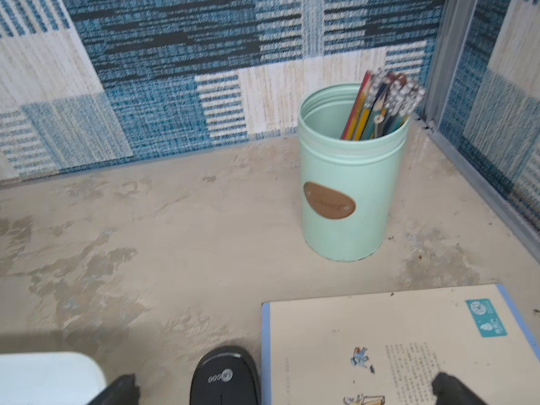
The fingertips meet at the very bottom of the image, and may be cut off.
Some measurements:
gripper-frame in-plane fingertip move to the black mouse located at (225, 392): 5.2 centimeters left, 14.8 centimeters down.
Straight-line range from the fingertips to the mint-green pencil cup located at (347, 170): 21.4 centimeters.
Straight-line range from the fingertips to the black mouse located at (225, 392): 19.0 centimeters.
